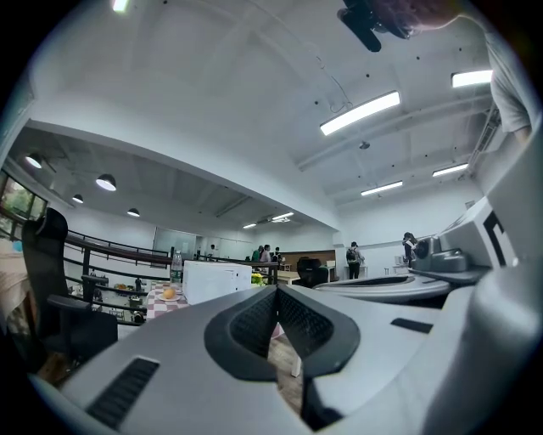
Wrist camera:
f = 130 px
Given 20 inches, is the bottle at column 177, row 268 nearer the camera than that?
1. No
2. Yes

1. No

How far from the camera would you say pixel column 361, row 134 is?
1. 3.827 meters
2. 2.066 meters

2. 2.066 meters

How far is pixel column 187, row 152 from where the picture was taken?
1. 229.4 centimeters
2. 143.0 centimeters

2. 143.0 centimeters

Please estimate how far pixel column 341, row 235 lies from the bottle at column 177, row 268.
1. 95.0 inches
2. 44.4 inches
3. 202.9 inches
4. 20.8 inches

3. 202.9 inches

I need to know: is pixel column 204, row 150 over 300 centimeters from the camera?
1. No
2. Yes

1. No

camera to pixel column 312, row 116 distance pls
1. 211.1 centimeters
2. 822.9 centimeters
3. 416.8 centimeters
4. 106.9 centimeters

1. 211.1 centimeters

